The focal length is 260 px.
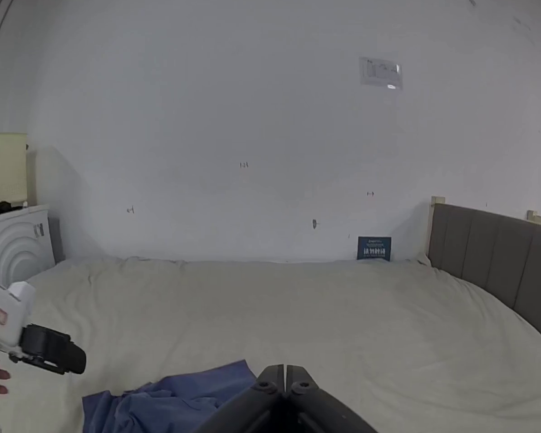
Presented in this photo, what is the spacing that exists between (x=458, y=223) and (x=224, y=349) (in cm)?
95.8

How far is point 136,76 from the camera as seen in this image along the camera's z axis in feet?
3.93

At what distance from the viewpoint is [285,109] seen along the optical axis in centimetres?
117.1

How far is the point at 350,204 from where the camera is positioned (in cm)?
119.7

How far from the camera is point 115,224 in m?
1.30

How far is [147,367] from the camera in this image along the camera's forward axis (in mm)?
427

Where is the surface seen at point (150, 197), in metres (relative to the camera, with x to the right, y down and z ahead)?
(-0.623, -0.115, 1.266)

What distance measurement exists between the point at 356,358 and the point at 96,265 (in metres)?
1.21

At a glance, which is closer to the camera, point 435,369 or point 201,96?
point 435,369

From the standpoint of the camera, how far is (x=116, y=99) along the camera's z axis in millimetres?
1220

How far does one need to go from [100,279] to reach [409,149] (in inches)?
60.09

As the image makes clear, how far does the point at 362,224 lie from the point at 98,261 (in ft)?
4.47

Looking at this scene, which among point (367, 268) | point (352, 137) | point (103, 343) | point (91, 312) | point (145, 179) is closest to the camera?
point (103, 343)

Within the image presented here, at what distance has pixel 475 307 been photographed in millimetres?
566

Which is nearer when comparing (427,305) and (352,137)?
(427,305)

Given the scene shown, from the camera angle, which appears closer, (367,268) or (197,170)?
(367,268)

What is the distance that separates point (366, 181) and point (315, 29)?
0.84m

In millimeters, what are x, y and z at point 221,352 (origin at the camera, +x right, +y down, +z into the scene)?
(-110, 288, 497)

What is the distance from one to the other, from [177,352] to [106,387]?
17.7cm

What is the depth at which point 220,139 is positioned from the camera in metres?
1.21

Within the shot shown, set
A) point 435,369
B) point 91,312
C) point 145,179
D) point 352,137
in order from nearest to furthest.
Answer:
point 435,369
point 91,312
point 352,137
point 145,179

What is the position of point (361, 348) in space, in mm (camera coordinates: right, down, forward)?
(197, 284, 485)

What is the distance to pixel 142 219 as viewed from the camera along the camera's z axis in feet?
4.21
